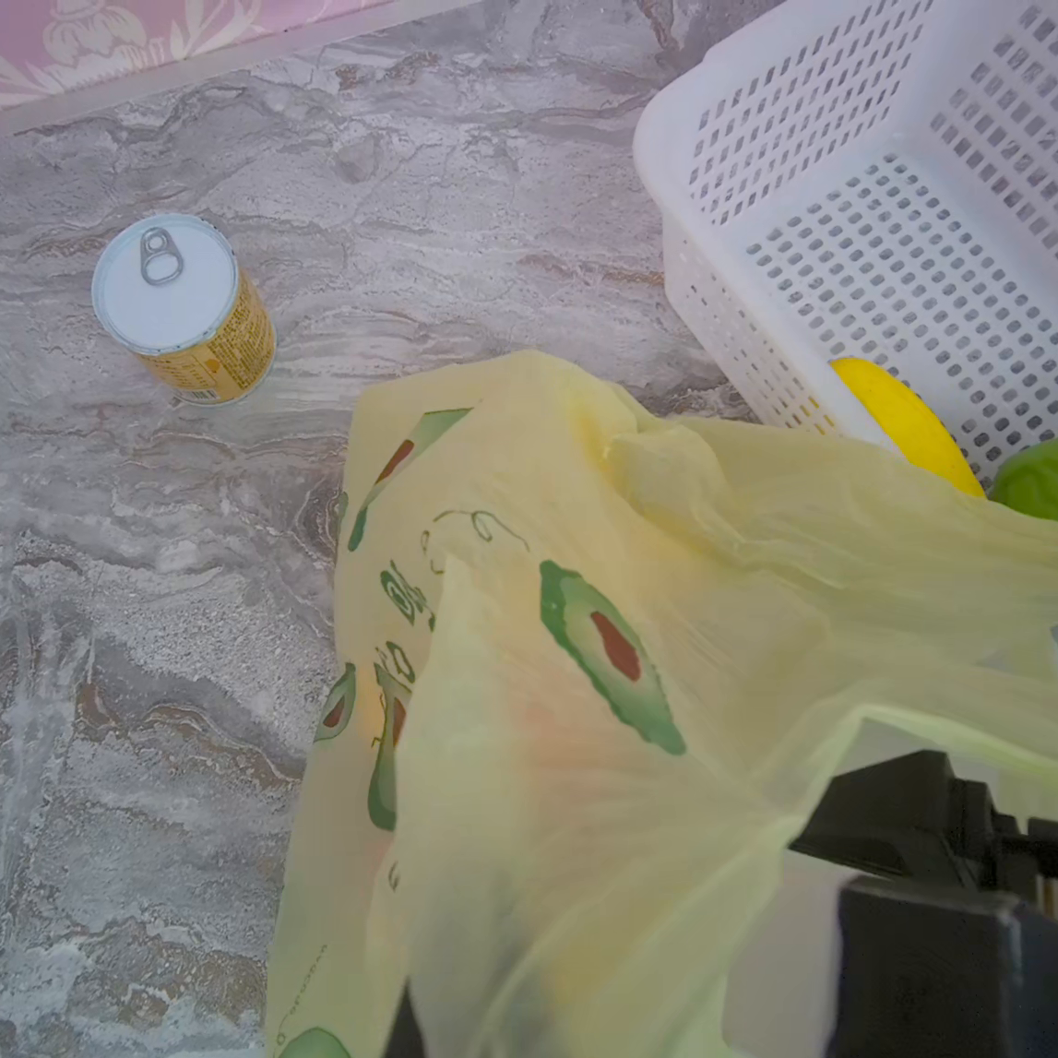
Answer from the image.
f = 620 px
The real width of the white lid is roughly 0.074 m.
